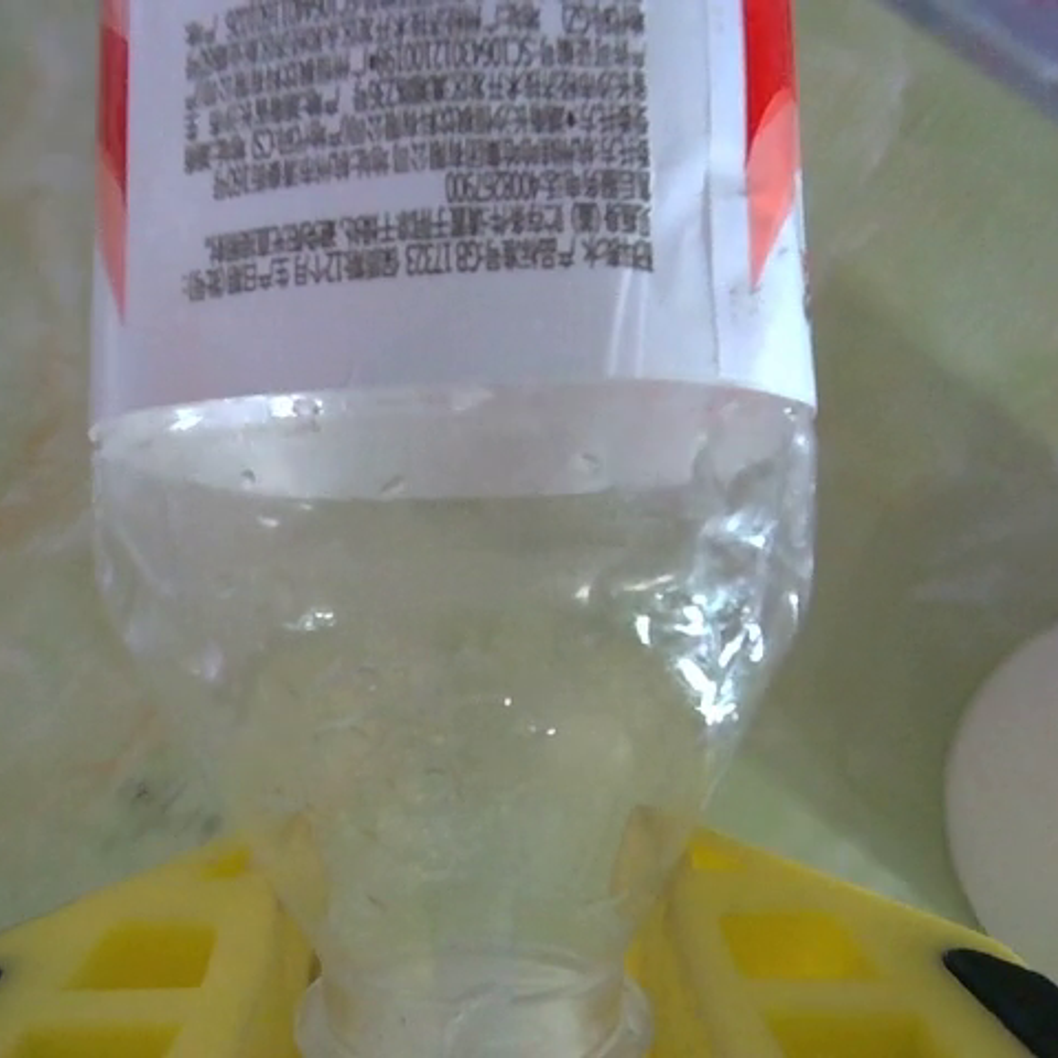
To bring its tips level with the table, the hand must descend 1.9 inches.
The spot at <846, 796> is 0.0 inches above the table.
